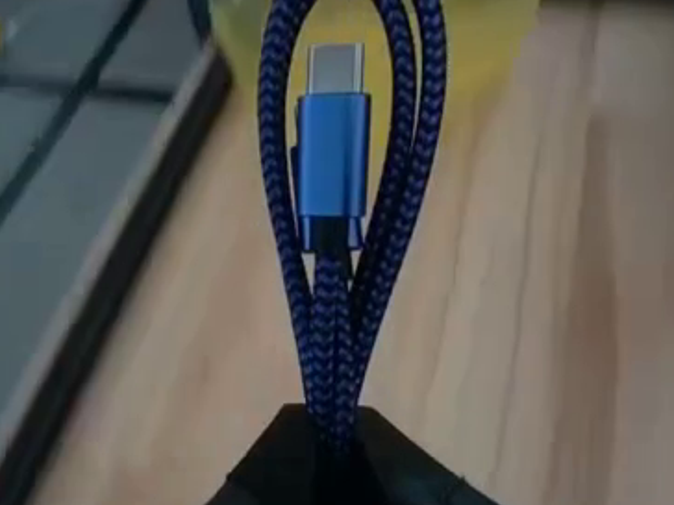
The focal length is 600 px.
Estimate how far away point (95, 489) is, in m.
0.321
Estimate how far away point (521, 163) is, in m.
0.380
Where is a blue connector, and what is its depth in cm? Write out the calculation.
Pixel: (330, 135)
Opposite edges: (324, 255), (336, 42)
Size in pixels = sqrt((336 - 324)^2 + (255 - 42)^2) = 213 px
Physical size ≈ 3.2 cm
Depth = focal length * physical size / size in pixels = 600 * 3.2 / 213 = 9.0 cm
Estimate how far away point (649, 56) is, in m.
0.405
